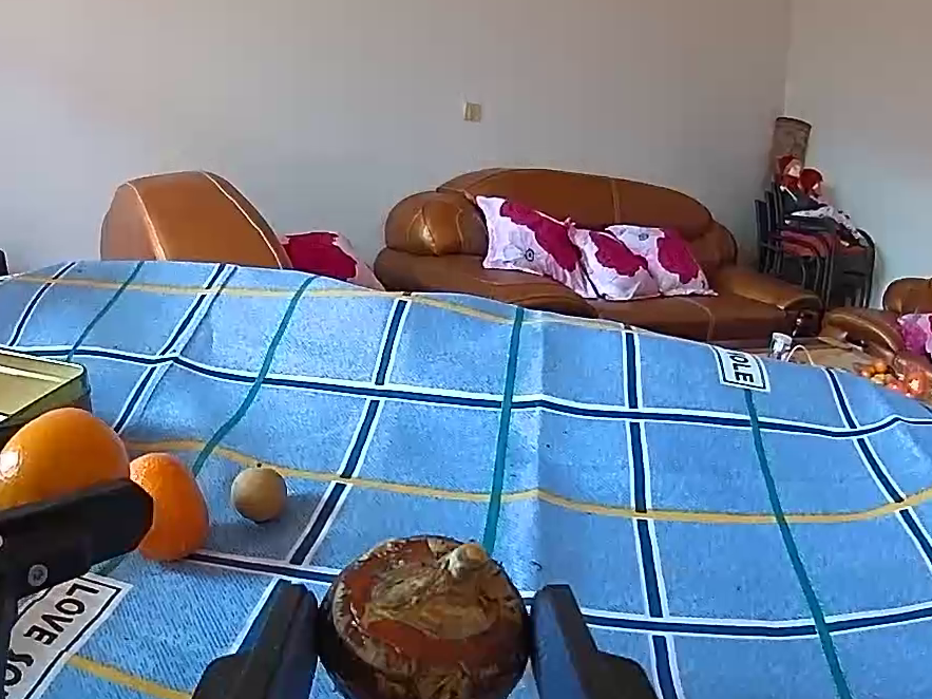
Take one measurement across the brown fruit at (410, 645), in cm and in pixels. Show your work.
Real size ≈ 3.6 cm
Edges: (343, 690), (509, 580)
Size in the image = √((509 − 343)² + (690 − 580)²) = 199 px
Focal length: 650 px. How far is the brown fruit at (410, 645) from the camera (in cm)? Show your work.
Depth = focal length × real size ÷ size in the image = 650 × 3.6 ÷ 199 = 11.8 cm
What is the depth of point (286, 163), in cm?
247.5
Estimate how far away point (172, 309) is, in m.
0.453
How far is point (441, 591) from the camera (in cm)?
11.3
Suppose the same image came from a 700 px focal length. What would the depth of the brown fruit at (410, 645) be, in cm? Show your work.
Depth = focal length × real size ÷ size in the image = 700 × 3.6 ÷ 199 = 12.7 cm
